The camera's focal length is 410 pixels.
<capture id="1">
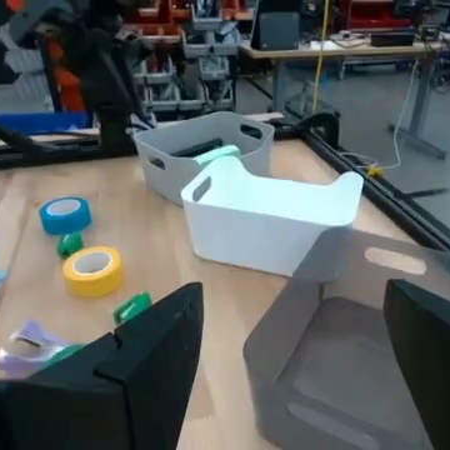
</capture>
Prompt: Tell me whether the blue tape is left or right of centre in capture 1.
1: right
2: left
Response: 2: left

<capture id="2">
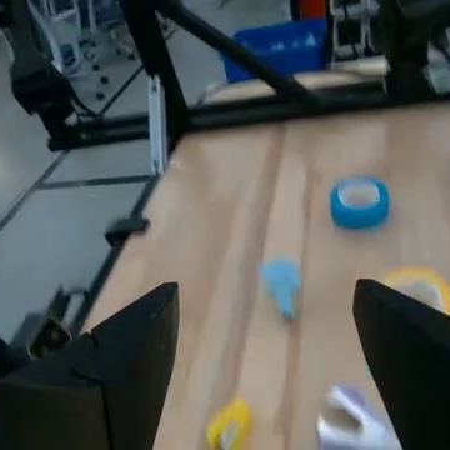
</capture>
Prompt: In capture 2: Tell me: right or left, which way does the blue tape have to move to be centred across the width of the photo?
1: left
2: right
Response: 1: left

